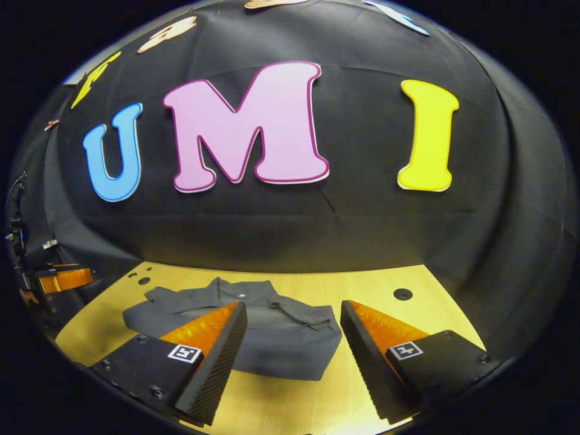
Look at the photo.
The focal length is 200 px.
In this image, the spot at x=334, y=180 is behind the spot at x=351, y=361 by roughly 0.144 metres.
From the lens, the spot at x=410, y=188 is about 0.375 metres away.
Looking through the camera, the spot at x=264, y=157 is about 0.366 metres away.
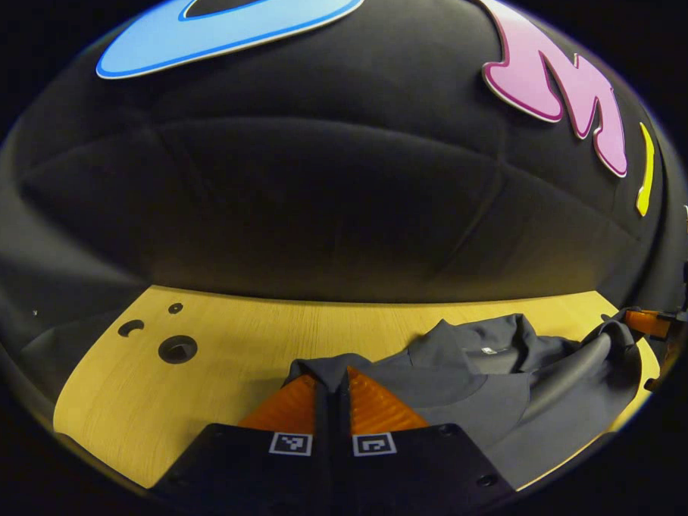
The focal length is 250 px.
From the lens, the spot at x=455, y=270 is about 0.293 metres away.
Looking through the camera, the spot at x=229, y=192 is about 0.204 metres away.
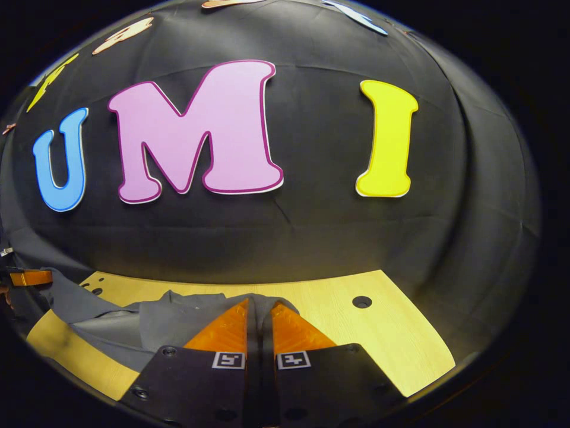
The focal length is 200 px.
From the lens, the spot at x=207, y=90 is about 0.251 metres away.
Looking through the camera, the spot at x=173, y=156 is about 0.292 metres away.
